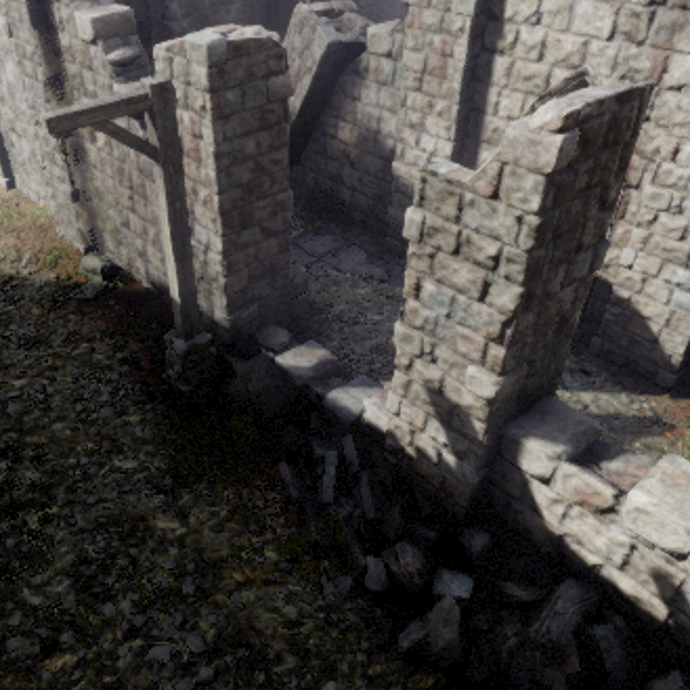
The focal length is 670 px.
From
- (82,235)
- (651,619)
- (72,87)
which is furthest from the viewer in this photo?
(82,235)

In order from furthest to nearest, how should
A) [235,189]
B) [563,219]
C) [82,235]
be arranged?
[82,235] > [235,189] > [563,219]

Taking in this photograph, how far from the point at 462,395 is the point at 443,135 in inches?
264

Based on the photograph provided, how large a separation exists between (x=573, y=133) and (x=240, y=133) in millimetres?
4840

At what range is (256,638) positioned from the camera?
23.5 ft

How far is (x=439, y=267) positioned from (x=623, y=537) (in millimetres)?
3142

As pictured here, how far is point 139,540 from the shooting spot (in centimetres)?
805

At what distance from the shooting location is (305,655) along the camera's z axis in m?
7.06

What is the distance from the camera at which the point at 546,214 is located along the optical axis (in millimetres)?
5798

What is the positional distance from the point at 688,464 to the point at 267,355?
5857 mm

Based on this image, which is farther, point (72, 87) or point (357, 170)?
point (357, 170)

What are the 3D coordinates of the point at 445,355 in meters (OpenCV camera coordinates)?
(0.97, 0.12, 7.16)

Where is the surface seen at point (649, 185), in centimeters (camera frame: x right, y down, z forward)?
(412, -219, 1031)

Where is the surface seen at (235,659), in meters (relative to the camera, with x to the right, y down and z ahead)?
(-1.18, 3.36, 6.93)

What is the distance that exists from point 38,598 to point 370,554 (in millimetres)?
3928

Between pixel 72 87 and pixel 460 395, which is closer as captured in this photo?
pixel 460 395

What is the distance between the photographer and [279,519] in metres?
8.55

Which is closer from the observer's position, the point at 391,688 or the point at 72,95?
the point at 391,688

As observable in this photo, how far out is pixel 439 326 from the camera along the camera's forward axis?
7.06 metres

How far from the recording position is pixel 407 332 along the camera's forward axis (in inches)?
292

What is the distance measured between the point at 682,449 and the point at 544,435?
13.1 feet

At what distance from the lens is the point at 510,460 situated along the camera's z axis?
298 inches

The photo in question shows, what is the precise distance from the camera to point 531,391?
7.48 metres
